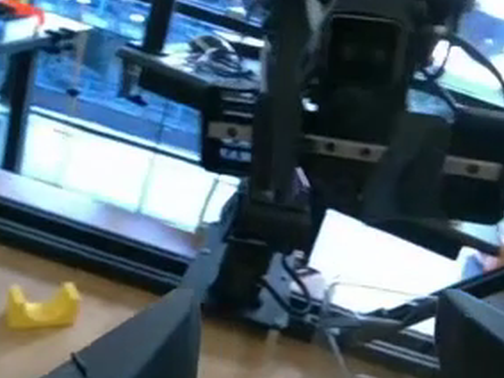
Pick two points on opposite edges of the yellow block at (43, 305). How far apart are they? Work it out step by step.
Physical span ~ 6.7 cm
Edges: (5, 308), (79, 303)
Span in pixels = sqrt((79 - 5)**2 + (308 - 303)**2) = 74 px
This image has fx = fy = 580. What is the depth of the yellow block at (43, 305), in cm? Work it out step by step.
Depth = focal length * physical span / span in pixels = 580 * 6.7 / 74 = 52.5 cm
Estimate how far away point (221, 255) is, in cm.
65.7
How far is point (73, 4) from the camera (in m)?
3.211
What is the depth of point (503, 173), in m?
0.337
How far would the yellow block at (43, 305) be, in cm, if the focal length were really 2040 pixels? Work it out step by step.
Depth = focal length * physical span / span in pixels = 2040 * 6.7 / 74 = 184.7 cm
